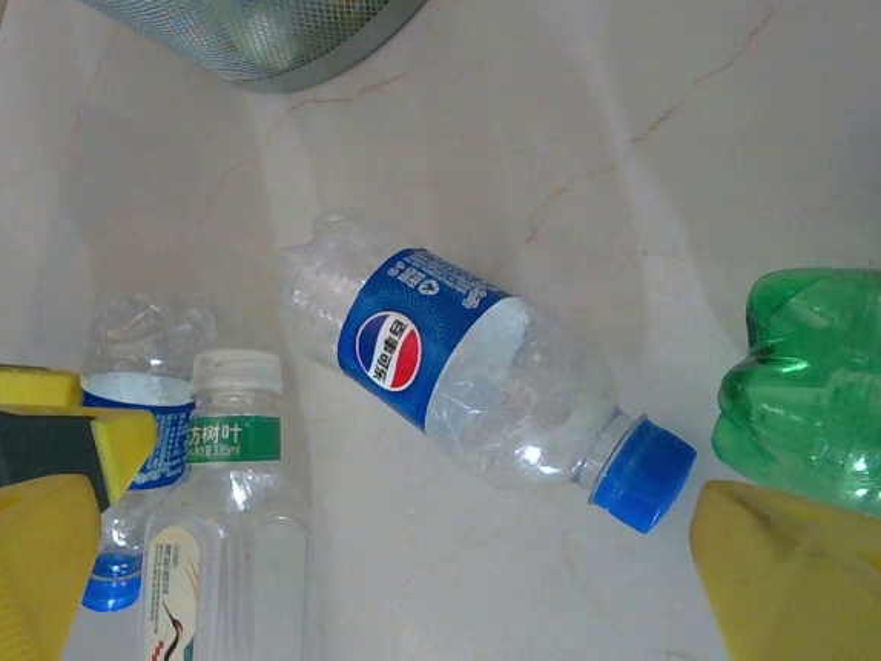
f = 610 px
Prompt: To keep the green bottle @ (812, 385) from colliding with the blue-capped Pepsi bottle @ (476, 385), which sideways direction in the image should it not be moved, left or right?
(1) left
(2) right
Response: (1) left

Prompt: After releasing the blue-capped Pepsi bottle @ (476, 385), which way in the camera image should the wrist move to get to the green bottle @ (812, 385), left or right?
(1) left
(2) right
Response: (2) right

